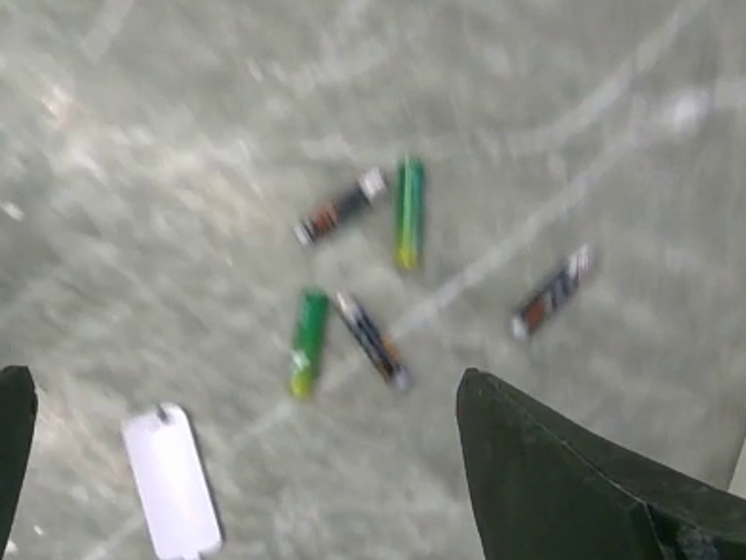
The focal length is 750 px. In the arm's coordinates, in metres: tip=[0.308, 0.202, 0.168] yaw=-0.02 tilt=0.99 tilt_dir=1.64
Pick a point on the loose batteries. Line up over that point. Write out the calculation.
Loose batteries: at (307, 340)
Going straight down, the gripper lands at: (310, 379)
Offset right in the picture ≈ -0.001 m
Offset up in the picture ≈ 0.015 m
Picture right, in the arm's axes = (cos(yaw), sin(yaw)) = (cos(-0.02), sin(-0.02)) = (1.000, -0.020)
Picture up, in the arm's axes = (-sin(yaw), cos(yaw)) = (0.020, 1.000)
Move = offset right × picture right + offset up × picture up = -0.001 × (1.000, -0.020) + 0.015 × (0.020, 1.000) = (-0.001, 0.015) m
Goal = tip + move = (0.308, 0.202) + (-0.001, 0.015) = (0.307, 0.217) m
Distance to move = √((-0.001)² + 0.015²) = 0.015 m
Already lined up (within 0.02 m)? 0.015 < 0.02, so yes
